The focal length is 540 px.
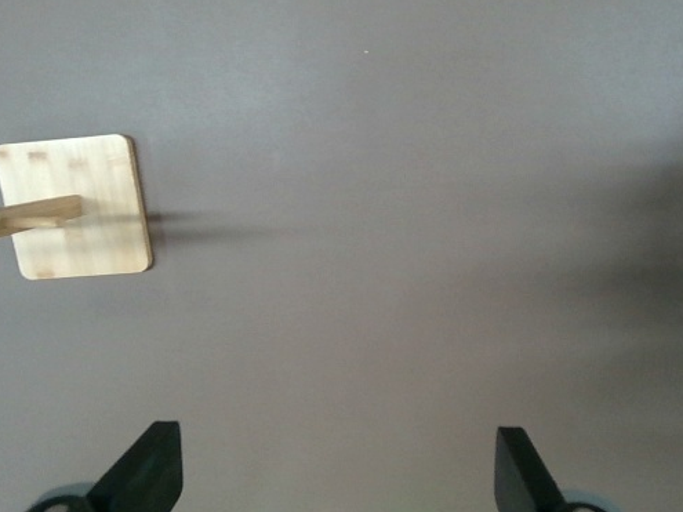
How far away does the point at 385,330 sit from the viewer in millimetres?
640

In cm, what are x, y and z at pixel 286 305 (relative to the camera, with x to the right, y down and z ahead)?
(-6.5, 6.0, 64.6)

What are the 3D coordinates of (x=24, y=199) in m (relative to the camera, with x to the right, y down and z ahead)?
(-0.370, -0.066, 0.644)

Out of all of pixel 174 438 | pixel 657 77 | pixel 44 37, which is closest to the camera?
pixel 174 438

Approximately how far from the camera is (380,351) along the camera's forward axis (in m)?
0.646

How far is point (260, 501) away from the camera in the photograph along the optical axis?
712 mm

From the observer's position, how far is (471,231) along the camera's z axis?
1.975 feet

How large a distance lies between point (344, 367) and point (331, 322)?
0.197ft

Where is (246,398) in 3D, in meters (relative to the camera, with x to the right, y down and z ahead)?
(-0.119, 0.179, 0.680)

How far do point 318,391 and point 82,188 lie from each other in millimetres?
367

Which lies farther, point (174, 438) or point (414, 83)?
point (414, 83)

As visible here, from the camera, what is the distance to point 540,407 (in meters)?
0.640

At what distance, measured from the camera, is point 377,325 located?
25.16 inches

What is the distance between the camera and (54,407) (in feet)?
2.340

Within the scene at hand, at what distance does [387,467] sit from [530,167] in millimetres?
410

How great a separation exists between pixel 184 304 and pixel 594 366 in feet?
1.637

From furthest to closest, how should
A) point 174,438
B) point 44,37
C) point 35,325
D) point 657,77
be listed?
point 35,325 > point 44,37 > point 657,77 > point 174,438

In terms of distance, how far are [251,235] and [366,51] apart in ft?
0.796

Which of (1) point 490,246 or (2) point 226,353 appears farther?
(2) point 226,353

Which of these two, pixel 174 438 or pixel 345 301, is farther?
pixel 345 301

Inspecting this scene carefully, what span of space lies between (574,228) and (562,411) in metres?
0.228

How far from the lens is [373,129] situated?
1.933 ft

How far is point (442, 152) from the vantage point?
1.924 ft
